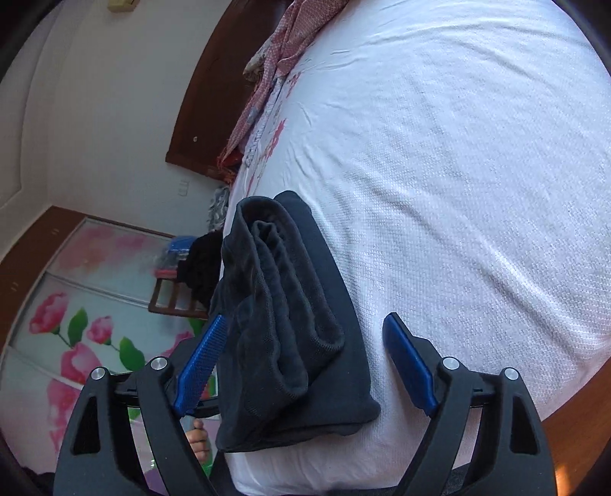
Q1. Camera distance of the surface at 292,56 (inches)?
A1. 24.6in.

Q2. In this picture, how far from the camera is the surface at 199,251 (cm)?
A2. 127.9cm.

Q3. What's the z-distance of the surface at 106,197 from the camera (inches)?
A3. 65.1in.

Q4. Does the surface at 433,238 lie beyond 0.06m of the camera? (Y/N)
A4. Y.

